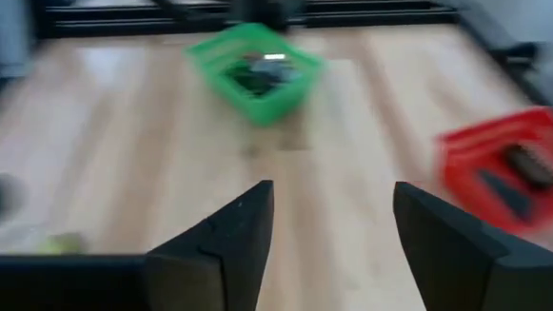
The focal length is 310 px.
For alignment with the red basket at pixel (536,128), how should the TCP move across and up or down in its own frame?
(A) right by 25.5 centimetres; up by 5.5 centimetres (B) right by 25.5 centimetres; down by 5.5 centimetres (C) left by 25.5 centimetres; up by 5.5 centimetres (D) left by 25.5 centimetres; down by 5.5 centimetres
B
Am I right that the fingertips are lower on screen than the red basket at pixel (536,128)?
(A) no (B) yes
B
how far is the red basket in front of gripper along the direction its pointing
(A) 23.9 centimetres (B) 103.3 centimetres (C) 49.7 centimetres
A
